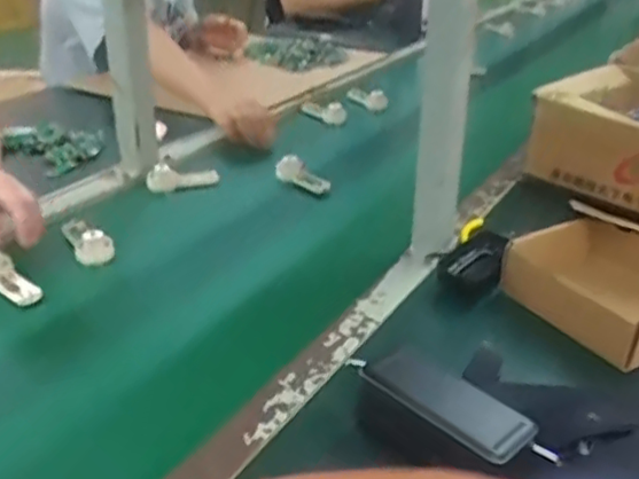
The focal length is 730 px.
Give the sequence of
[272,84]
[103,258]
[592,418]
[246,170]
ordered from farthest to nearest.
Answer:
[272,84] > [246,170] > [103,258] > [592,418]

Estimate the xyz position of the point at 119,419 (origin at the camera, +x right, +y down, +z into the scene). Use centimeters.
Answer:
(-17.0, 15.4, 63.4)

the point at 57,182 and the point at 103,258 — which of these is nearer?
the point at 103,258

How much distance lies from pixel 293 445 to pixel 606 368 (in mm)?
279

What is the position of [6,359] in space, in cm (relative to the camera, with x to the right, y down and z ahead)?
(-28.3, 10.8, 67.7)

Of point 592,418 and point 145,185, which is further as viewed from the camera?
point 145,185

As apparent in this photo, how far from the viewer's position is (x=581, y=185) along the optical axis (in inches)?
35.94

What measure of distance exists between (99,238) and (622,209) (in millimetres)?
625

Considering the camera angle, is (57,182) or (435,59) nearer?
(435,59)

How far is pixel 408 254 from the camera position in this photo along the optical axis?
0.800m

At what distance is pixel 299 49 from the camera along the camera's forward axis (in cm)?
148.4

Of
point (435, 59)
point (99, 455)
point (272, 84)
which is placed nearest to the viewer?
point (99, 455)

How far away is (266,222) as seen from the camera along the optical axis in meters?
0.866

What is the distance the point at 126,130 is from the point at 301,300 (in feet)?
1.273

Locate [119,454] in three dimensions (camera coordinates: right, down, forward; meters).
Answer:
(-0.168, 0.181, 0.626)

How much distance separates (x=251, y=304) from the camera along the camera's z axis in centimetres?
70.7

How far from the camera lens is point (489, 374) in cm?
59.0

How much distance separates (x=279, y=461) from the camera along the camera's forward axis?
563mm

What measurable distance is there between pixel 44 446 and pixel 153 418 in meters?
0.088

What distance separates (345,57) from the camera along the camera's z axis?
4.879 feet

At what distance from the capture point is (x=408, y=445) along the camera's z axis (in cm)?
52.3

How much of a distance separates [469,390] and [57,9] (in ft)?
3.780

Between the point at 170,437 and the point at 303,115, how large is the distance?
701 mm
